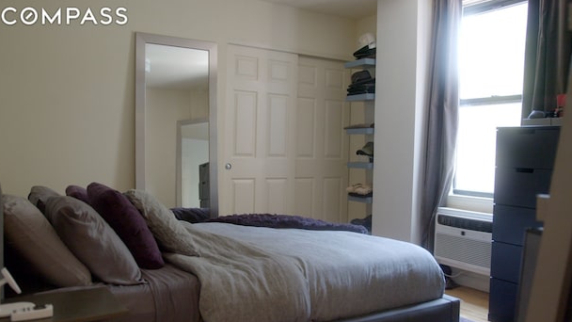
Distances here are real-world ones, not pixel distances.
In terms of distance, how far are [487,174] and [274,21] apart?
2.52m

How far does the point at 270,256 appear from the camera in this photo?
218 cm

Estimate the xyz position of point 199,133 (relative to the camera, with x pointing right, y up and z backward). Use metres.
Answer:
(-0.80, 0.26, -4.30)

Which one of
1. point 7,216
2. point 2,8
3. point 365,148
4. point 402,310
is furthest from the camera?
point 365,148

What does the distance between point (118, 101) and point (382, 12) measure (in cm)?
259

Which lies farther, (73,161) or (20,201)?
(73,161)

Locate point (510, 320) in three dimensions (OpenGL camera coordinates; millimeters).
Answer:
(1453, -1033, -2987)

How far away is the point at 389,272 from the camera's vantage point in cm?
232

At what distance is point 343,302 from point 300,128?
119 inches

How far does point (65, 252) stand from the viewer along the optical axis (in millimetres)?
1735

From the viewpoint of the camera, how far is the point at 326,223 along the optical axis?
3.12 m

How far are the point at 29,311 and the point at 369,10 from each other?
451cm

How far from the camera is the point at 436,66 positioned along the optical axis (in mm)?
4144

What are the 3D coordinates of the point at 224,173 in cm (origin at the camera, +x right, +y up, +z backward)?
(-59, -12, -445)

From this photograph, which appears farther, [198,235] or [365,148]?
[365,148]

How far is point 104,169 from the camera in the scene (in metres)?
3.88

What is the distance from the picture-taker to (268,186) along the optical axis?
4.75 metres

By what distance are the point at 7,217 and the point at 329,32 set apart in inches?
162

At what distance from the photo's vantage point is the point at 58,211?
1757mm

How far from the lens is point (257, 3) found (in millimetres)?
4590

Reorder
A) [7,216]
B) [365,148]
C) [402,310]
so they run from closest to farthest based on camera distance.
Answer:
[7,216]
[402,310]
[365,148]

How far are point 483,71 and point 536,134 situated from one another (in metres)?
1.36

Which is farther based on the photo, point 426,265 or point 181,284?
point 426,265
